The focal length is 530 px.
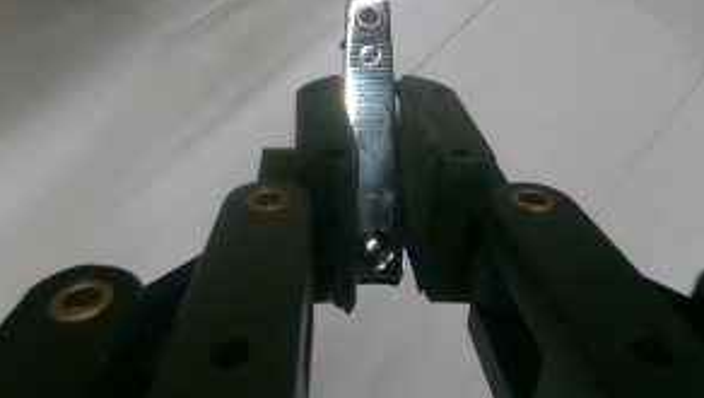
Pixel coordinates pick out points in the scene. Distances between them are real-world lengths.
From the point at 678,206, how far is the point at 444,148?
18.1 cm

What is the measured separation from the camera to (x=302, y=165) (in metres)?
0.087

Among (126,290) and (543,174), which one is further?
(543,174)

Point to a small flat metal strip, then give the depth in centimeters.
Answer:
(370, 90), 11.0 centimeters

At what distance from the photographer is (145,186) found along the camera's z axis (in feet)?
0.588

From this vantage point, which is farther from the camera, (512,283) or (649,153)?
(649,153)

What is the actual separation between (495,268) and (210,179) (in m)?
0.127

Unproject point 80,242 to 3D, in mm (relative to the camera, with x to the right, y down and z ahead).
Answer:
(-90, 14, 170)

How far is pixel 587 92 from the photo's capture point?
22.8 centimetres

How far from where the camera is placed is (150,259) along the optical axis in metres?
0.173

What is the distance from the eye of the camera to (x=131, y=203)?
17.7 cm

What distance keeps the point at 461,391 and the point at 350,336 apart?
1.67 inches

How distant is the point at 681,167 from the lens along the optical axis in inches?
8.96

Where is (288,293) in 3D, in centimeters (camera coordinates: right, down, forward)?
(-0.8, 1.1, 6.2)

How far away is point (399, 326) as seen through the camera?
184 millimetres

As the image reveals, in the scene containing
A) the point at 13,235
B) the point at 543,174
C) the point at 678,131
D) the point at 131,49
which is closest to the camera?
the point at 13,235

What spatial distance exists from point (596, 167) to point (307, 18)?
13.4cm

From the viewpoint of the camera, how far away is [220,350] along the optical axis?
0.056 metres
